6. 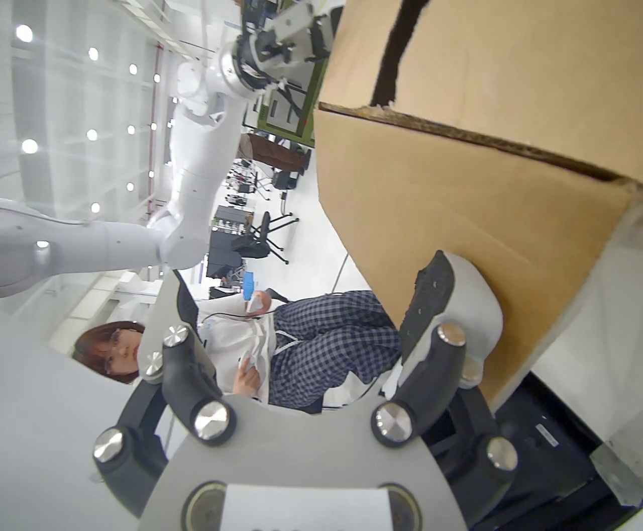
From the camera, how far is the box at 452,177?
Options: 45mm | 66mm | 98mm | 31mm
98mm
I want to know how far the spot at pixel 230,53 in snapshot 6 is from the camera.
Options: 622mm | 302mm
302mm
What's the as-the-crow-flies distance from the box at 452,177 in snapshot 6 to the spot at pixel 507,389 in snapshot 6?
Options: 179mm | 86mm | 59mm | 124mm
86mm
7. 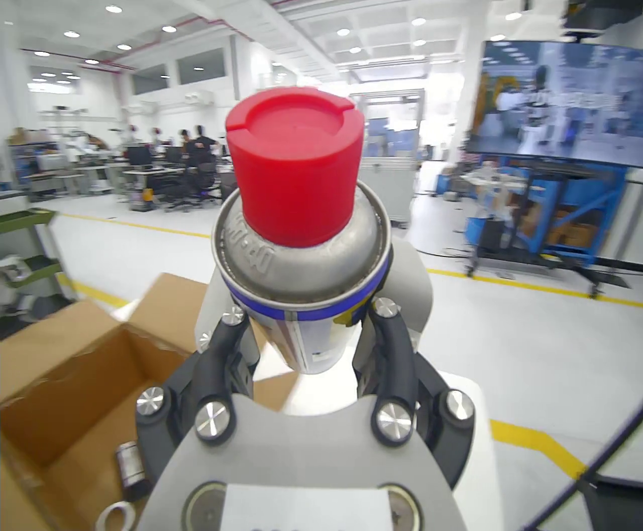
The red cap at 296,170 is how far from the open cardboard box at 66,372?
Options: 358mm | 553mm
553mm
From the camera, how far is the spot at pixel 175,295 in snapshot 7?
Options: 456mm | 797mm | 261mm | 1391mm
456mm
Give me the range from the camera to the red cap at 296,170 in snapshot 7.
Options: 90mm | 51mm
51mm
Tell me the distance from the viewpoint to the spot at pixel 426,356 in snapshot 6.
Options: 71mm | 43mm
71mm
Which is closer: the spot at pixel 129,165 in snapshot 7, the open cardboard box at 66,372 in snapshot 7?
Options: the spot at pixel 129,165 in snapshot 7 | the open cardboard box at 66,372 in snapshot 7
the open cardboard box at 66,372 in snapshot 7
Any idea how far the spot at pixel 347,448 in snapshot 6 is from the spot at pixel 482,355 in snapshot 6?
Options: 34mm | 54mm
54mm
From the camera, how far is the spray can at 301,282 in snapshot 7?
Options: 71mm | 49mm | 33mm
71mm
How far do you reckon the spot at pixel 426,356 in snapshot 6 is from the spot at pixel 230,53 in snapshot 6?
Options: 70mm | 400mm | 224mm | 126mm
400mm
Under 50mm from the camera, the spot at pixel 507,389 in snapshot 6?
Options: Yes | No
No
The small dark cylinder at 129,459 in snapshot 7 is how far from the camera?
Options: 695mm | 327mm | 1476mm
327mm
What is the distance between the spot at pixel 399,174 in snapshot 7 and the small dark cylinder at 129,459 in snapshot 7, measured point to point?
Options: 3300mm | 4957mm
3300mm
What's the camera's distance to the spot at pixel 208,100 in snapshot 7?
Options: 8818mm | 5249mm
5249mm
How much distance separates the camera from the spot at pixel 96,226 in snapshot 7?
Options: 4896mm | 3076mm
3076mm
